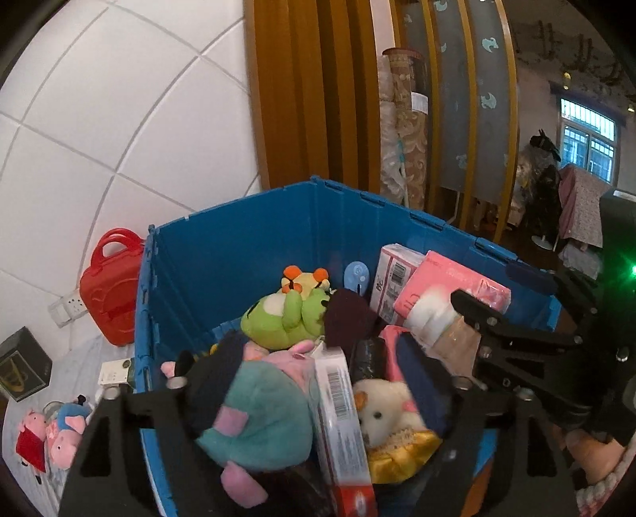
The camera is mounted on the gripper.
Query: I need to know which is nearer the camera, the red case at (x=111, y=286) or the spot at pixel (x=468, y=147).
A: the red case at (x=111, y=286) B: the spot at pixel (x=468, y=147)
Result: A
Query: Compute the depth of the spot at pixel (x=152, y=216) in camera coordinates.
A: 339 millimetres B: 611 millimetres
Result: B
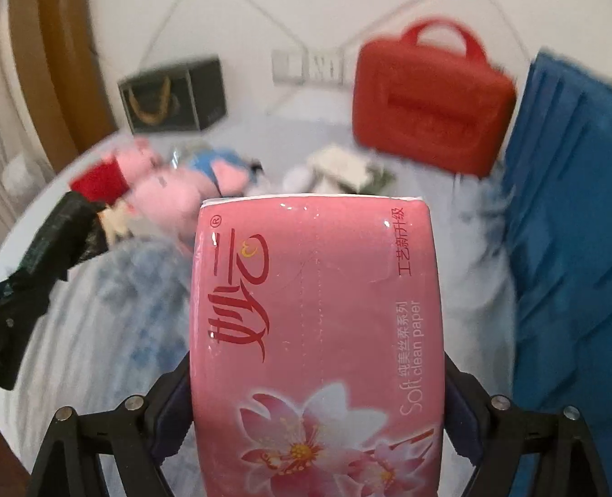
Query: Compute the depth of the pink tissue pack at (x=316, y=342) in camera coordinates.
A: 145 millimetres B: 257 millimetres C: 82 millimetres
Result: C
